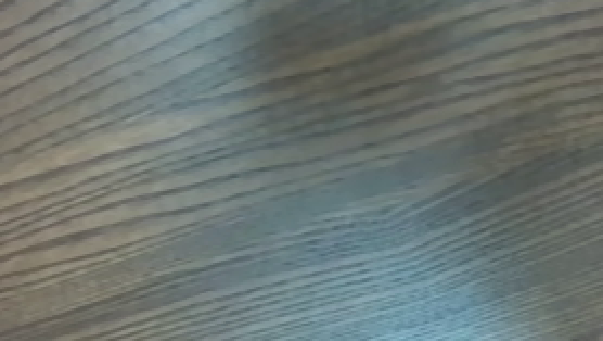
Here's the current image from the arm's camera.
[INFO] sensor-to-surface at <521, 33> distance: 0.285 metres
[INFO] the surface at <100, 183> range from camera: 0.312 metres
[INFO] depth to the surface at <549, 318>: 0.319 metres
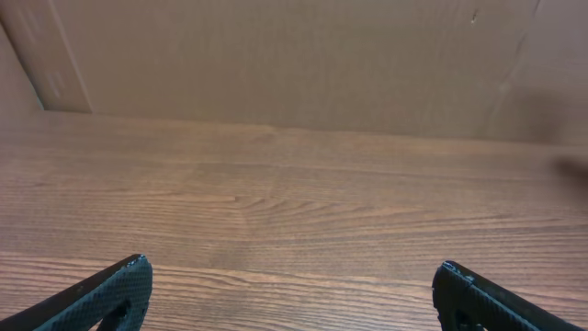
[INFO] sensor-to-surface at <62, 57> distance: 0.555 metres
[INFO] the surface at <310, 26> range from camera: 0.509 metres
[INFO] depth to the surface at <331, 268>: 0.310 metres
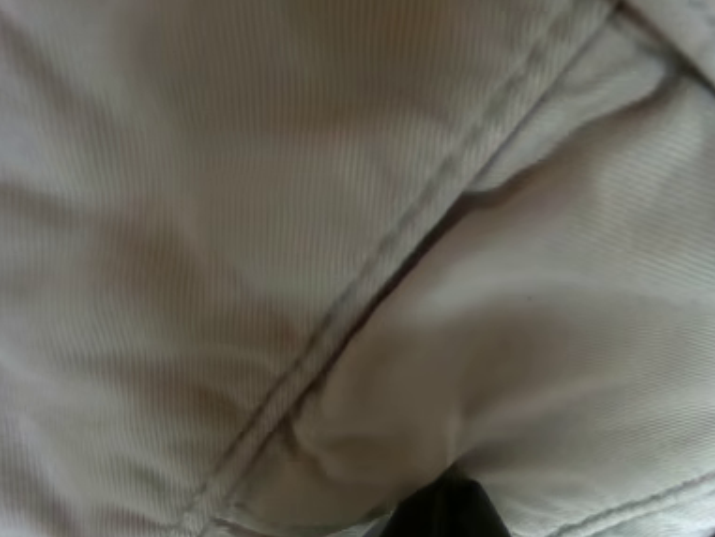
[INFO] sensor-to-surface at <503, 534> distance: 0.070 metres
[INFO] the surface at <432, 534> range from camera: 0.072 metres
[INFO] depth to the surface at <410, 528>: 0.073 metres
